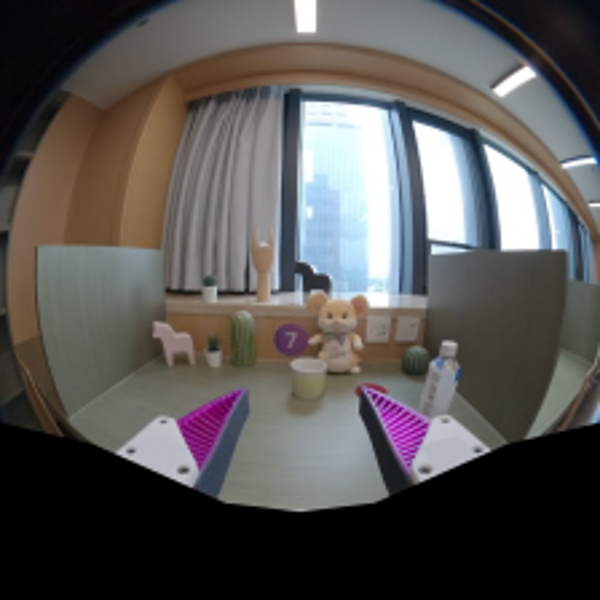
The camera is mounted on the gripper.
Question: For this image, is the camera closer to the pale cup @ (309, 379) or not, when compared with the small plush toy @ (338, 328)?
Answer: yep

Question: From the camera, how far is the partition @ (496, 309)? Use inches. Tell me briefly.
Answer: The partition @ (496, 309) has a depth from the camera of 15.4 inches.

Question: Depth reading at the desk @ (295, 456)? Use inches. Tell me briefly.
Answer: The camera sees the desk @ (295, 456) at a depth of 14.0 inches.

